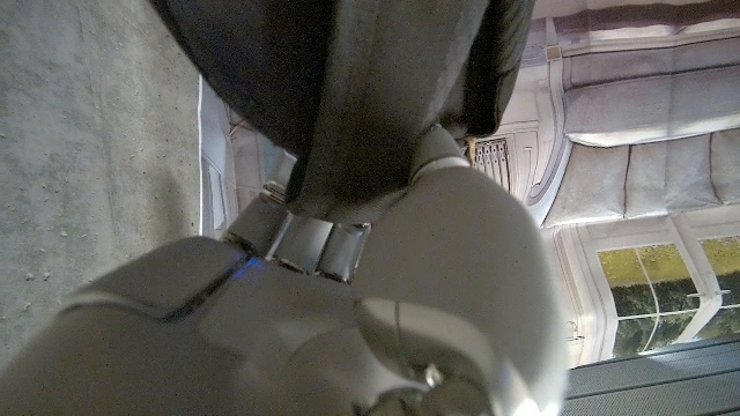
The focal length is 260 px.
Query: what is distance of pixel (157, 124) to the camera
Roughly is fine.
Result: Estimated at 21 inches.
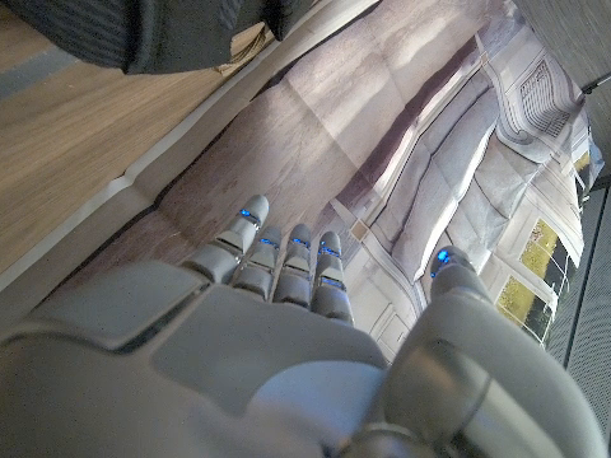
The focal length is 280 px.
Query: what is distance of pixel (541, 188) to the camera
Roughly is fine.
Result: Estimated at 28 inches.
